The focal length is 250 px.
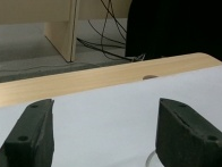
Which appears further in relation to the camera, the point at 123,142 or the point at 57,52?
the point at 57,52

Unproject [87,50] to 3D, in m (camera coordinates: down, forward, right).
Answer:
(-0.282, 2.146, -0.206)

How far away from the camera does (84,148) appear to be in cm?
31.6

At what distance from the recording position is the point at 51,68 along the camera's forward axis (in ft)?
5.905

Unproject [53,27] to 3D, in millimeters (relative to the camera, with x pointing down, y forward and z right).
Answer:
(-459, 2031, -477)

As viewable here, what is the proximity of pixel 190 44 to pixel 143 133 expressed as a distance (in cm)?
129.8

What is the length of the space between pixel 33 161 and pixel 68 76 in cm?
43.4

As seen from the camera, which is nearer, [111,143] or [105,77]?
[111,143]

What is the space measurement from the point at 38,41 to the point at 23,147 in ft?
7.329

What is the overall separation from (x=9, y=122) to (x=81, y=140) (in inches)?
4.13

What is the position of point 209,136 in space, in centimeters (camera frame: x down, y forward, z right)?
(1.6, 7.6, 2.9)

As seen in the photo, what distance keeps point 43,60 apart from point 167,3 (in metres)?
0.970

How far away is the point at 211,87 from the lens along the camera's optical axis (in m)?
0.514

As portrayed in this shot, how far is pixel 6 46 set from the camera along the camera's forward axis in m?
2.007

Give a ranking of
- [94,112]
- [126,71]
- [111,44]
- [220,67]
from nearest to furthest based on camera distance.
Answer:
[94,112] < [126,71] < [220,67] < [111,44]

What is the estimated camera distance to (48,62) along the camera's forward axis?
1884 millimetres

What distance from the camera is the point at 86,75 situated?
0.511m

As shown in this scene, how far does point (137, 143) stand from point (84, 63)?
164.9 centimetres

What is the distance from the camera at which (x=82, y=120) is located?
36.1 cm

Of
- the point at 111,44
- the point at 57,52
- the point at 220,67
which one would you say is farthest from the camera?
the point at 111,44

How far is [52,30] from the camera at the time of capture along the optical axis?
81.85 inches

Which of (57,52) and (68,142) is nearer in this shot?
(68,142)

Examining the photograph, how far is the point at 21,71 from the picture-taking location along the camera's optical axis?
67.49 inches
